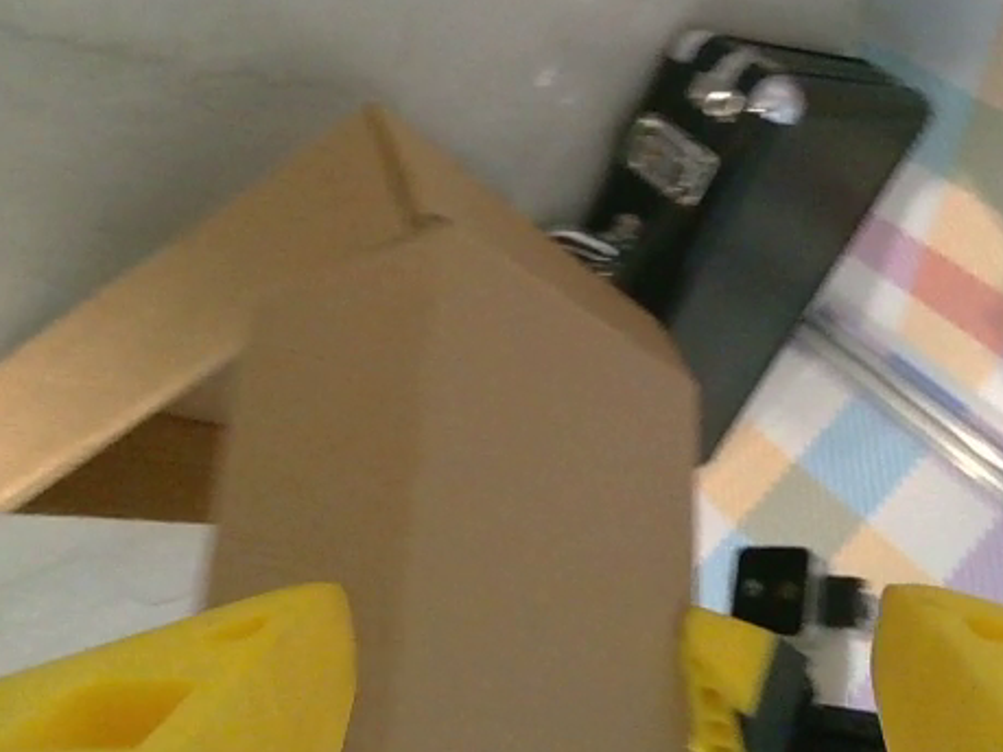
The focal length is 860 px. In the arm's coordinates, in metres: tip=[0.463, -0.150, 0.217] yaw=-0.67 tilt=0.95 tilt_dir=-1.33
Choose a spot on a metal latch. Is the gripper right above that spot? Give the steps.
Metal latch: at (669, 160)
Going straight down, the gripper lands: left of the picture
Gap right in the picture ≈ 0.192 m
Gap up in the picture ≈ -0.177 m
Picture right, in the arm's axes = (cos(yaw), sin(yaw)) = (cos(-0.67), sin(-0.67)) = (0.784, -0.621)
Picture up, in the arm's axes = (-sin(yaw), cos(yaw)) = (0.621, 0.784)
Move = gap right · picture right + gap up · picture up = 0.192 · (0.784, -0.621) + (-0.177) · (0.621, 0.784) = (0.041, -0.258) m
Target = tip + move = (0.463, -0.150) + (0.041, -0.258) = (0.504, -0.408) m
Distance to move = √(0.041² + (-0.258)²) = 0.261 m
Lined up (within 0.02 m)? 0.261 ≥ 0.02, so no
